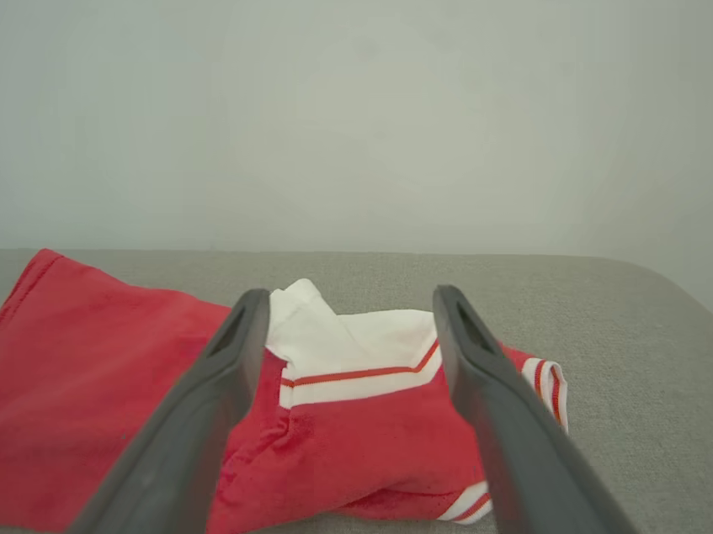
Let me know the depth of the point at column 199, row 113. Measure in mm. No need to be exact.

583mm

Let me know the depth of the point at column 528, row 219. Measure in mm. No need to be exact.

622mm

Let me know the depth of the point at column 487, row 406. Measure in mm. No need to be exact.

75mm

Let me know the depth of the point at column 276, row 185. Measure in mm. No need to be exact.

622mm

Let me know the depth of the point at column 495, row 200. Measure in mm. No need to be exact.

612mm

Let me know the depth of the point at column 157, row 252. Measure in mm. No need to be exact.

484mm

